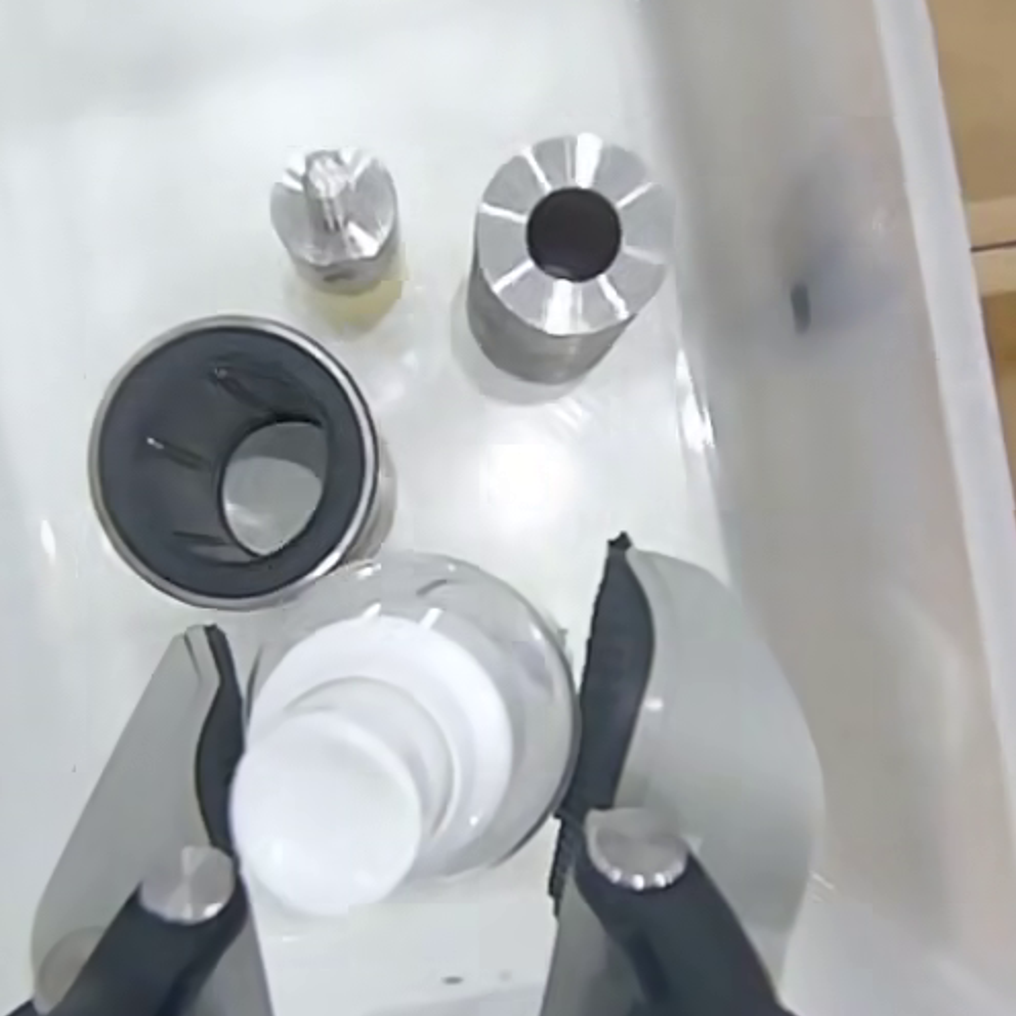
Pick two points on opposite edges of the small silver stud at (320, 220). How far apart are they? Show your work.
Real span ≈ 2.4 cm
Edge pixels: (273, 220), (396, 220)
Apparent span = 396 - 273 = 123 px
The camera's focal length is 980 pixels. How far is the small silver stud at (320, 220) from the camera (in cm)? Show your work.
Depth = focal length * real span / apparent span = 980 * 2.4 / 123 = 19.1 cm
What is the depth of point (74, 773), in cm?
24.6
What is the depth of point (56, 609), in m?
0.243
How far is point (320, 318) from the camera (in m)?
0.237
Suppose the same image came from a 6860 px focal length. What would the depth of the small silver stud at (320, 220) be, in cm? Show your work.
Depth = focal length * real span / apparent span = 6860 * 2.4 / 123 = 133.9 cm
